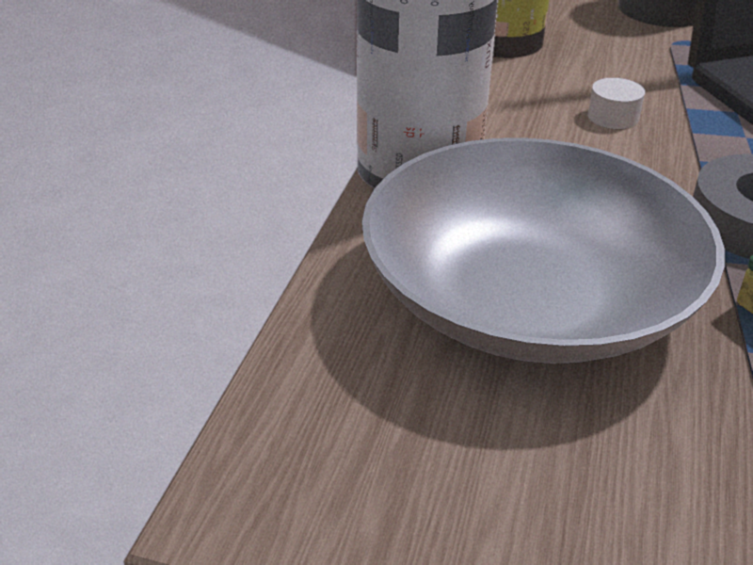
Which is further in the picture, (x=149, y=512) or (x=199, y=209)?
(x=199, y=209)

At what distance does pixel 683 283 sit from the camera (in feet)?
1.241

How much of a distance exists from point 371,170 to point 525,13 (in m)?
0.195

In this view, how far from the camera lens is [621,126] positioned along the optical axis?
522mm

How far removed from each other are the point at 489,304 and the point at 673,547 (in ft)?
0.427

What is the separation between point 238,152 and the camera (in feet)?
5.810

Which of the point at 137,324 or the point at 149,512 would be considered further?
the point at 137,324

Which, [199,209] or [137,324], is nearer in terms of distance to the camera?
[137,324]

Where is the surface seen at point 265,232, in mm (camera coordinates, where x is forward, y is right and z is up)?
(1559, -191, 87)

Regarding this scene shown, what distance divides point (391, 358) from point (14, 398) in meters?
1.015

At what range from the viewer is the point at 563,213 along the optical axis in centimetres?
43.5

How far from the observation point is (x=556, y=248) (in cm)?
42.4

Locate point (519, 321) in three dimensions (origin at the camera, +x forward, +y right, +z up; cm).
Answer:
(38.2, 6.0, -1.7)

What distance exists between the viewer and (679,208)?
0.403m

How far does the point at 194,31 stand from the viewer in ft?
7.303

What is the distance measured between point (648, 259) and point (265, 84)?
1.696 metres

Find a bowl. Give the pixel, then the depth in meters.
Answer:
(542,249), 0.423 meters

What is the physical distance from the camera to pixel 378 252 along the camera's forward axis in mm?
379
